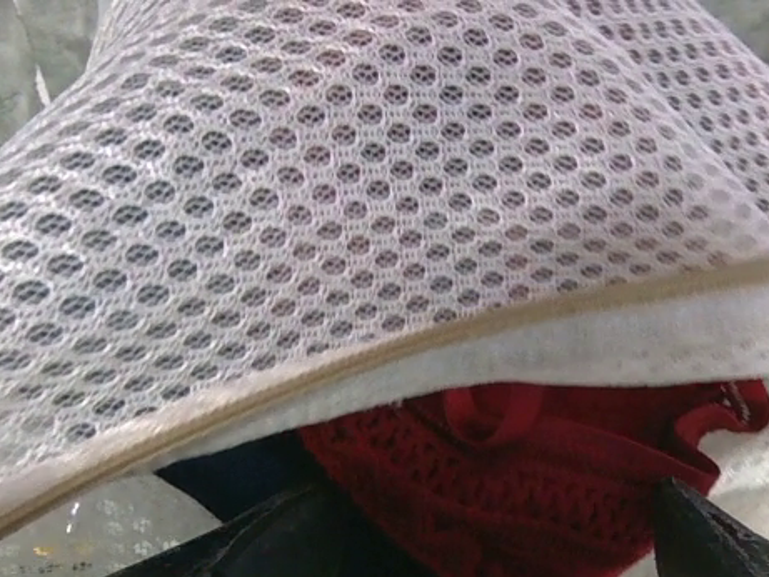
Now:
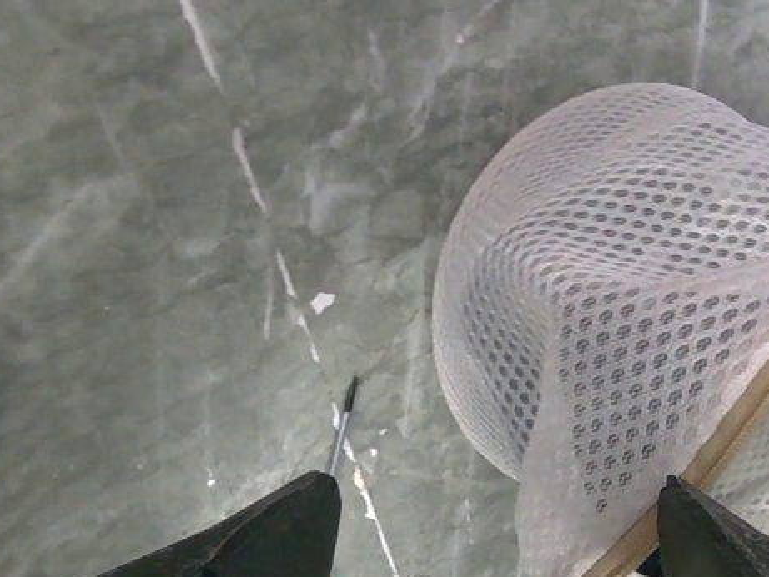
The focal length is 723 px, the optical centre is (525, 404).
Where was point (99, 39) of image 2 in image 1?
out of view
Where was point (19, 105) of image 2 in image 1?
out of view
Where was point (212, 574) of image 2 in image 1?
on the gripper
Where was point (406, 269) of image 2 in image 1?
hidden
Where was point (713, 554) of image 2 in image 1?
on the gripper
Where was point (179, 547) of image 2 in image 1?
on the gripper
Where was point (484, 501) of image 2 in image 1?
hidden
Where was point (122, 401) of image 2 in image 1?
out of view
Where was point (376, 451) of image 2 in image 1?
hidden
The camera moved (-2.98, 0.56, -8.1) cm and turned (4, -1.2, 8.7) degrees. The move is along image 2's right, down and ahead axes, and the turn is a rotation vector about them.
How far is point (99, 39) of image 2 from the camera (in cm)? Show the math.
In image 1: out of view, so can't triangulate
Depth by eye ≈ 21.6 cm
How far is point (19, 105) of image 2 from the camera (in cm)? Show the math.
In image 1: out of view, so can't triangulate
Depth by eye ≈ 21.3 cm
